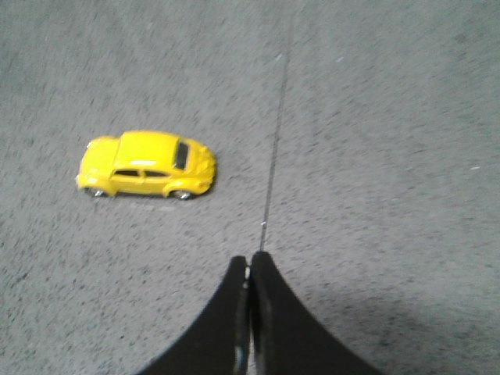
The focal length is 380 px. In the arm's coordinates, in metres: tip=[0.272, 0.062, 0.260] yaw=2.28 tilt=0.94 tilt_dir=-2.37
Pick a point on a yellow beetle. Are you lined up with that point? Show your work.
Yellow beetle: at (143, 162)
Where the gripper would land if lowered vertically: (281, 361)
Gap right in the picture ≈ -0.091 m
Gap up in the picture ≈ 0.130 m
Picture right, in the arm's axes = (cos(yaw), sin(yaw)) = (cos(2.28), sin(2.28)) = (-0.651, 0.759)
Picture up, in the arm's axes = (-sin(yaw), cos(yaw)) = (-0.759, -0.651)
Move = gap right * picture right + gap up * picture up = -0.091 * (-0.651, 0.759) + 0.130 * (-0.759, -0.651) = (-0.039, -0.154) m
New position = tip + move = (0.272, 0.062) + (-0.039, -0.154) = (0.233, -0.092) m
Distance to move = sqrt((-0.039)^2 + (-0.154)^2) = 0.159 m
Lined up (within 0.02 m)? 0.159 >= 0.02, so no
